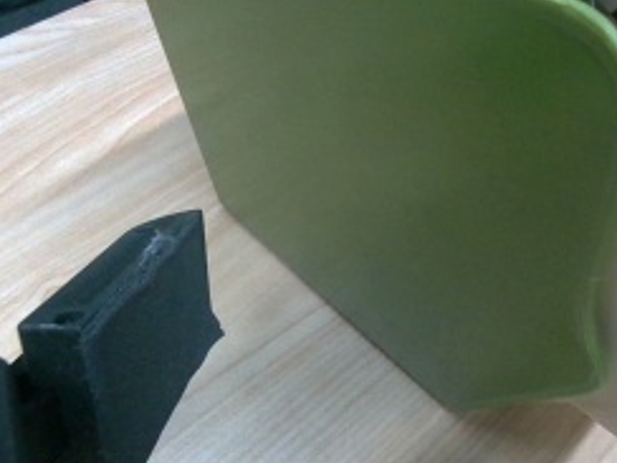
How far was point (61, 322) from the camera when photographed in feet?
0.229

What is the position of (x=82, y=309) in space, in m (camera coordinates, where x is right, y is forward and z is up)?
(-0.028, 0.071, -0.010)

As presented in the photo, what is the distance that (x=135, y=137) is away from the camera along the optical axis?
0.255 m

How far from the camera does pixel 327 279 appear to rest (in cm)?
17.3

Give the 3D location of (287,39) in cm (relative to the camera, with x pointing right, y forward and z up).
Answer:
(-0.4, 11.0, 3.9)

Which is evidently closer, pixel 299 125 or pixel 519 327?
pixel 519 327

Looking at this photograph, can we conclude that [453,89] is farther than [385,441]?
No

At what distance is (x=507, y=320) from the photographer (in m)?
0.104

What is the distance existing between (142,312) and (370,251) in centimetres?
6.9

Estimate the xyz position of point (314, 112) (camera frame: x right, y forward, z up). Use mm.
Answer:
(2, 118, 26)

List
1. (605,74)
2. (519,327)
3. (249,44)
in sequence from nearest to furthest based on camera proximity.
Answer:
(605,74) < (519,327) < (249,44)

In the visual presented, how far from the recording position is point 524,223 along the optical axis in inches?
3.30

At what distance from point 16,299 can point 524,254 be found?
18.2 cm

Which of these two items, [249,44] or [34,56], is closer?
[249,44]

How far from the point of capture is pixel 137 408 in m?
0.078

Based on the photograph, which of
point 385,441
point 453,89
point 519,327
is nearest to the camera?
point 453,89

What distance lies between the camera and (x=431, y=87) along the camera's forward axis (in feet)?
0.275

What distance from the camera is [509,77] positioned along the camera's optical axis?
70mm

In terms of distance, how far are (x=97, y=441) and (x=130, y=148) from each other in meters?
0.197

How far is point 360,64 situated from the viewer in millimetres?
96

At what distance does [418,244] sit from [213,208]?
123mm

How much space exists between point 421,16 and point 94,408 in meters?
0.068

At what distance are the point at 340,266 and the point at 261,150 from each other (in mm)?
39
